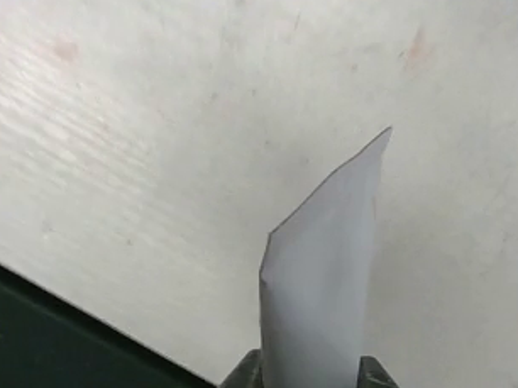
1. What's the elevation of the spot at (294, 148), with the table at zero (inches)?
0.0
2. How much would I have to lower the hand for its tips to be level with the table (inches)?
2.8
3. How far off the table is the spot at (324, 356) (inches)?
3.9
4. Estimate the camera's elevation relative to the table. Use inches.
8.0
